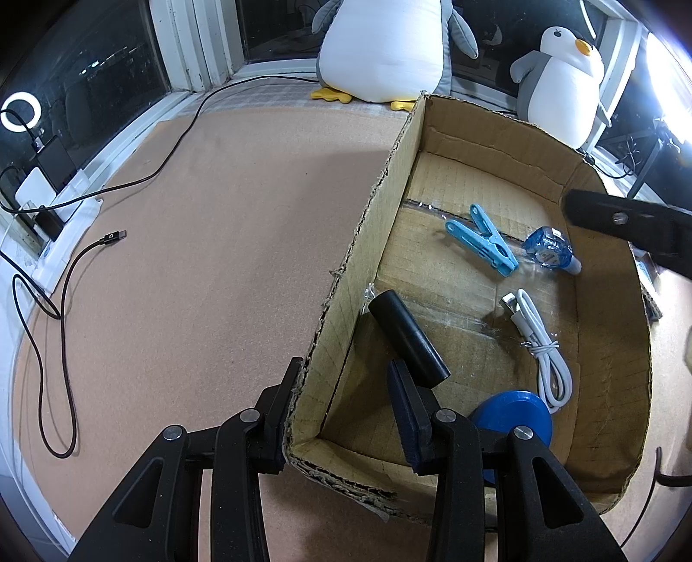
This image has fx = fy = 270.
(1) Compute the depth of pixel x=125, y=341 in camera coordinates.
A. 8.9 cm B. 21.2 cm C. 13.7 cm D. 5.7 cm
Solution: C
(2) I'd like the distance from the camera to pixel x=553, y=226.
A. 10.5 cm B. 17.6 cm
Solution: B
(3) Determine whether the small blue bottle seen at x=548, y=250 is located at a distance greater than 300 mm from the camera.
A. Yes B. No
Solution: B
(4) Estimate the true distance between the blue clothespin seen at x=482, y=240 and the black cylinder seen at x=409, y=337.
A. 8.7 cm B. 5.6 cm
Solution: A
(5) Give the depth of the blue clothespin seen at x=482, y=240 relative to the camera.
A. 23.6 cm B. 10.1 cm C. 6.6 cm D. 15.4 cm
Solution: D
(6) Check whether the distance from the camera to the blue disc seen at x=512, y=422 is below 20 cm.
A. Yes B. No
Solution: A
